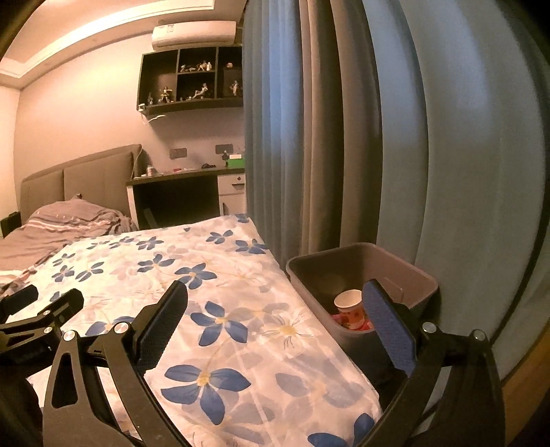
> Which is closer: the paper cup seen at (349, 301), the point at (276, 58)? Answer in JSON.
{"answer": "paper cup seen at (349, 301)"}
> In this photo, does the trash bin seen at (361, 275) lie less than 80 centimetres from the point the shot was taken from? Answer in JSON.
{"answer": true}
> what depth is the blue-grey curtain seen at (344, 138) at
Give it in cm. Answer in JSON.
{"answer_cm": 45.2}
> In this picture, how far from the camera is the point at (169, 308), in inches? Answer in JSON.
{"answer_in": 3.3}
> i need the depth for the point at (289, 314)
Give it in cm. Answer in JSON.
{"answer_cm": 32.4}
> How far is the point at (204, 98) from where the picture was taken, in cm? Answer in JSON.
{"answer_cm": 160.5}
